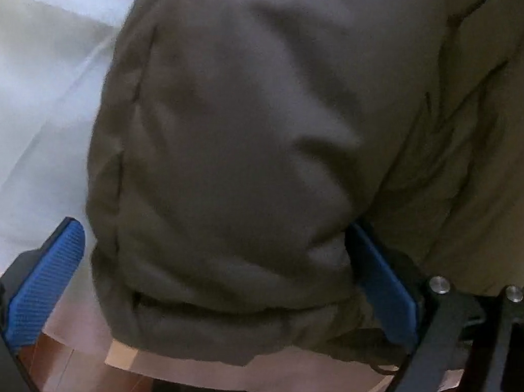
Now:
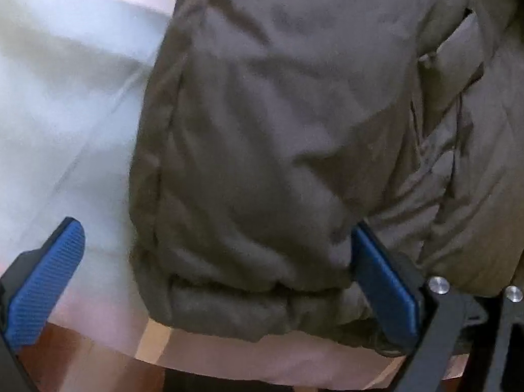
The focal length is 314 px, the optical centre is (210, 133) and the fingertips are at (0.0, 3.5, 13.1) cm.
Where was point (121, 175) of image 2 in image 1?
[82, 156]
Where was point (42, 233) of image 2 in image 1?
[1, 223]
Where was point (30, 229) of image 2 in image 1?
out of view
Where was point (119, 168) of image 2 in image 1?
[81, 148]
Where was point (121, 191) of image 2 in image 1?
[83, 177]
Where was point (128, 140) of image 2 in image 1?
[92, 117]
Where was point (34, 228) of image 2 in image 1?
out of view
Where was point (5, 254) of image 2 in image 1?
out of view
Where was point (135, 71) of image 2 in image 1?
[104, 38]
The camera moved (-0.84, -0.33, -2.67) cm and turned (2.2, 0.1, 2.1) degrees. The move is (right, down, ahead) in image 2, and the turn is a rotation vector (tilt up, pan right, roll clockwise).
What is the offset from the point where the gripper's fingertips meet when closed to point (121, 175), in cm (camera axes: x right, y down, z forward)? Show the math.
Match in image 1: (82, 156)
Lens distortion: small
Without the rotation = (82, 156) rotated by (-2.2, -0.1, -2.1) degrees = (82, 173)
Disparity in x = 82 − 121 = -39 px
Pixels from centre = 82 − 210 = -128 px
Depth = (focal length × move right − pixels from centre × move ahead) ÷ disparity = (314 × (-0.84) − (-128) × (-2.67)) ÷ (-39) = (-263.76 − 341.76) ÷ (-39) = -605.52 ÷ (-39) = 15.5 cm
Right of the camera ≈ -4.6 cm
Down from the camera ≈ 2.2 cm
From the fingertips = (right, down, depth) − fingertips = (-4.6, 2.2, 15.5) − (0.0, 3.5, 13.1) = (-4.6, -1.3, 2.4) cm
Between the fingers? no
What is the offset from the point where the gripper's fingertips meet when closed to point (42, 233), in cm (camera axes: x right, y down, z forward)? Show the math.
Match in image 1: (1, 223)
Lens distortion: too large to triangulate
Depth by eye ≈ 15.0 cm
Right of the camera ≈ -9.3 cm
Down from the camera ≈ 5.6 cm
From the fingertips = (right, down, depth) − fingertips = (-9.3, 5.6, 15.0) − (0.0, 3.5, 13.1) = (-9.3, 2.1, 1.9) cm
Between the fingers? no
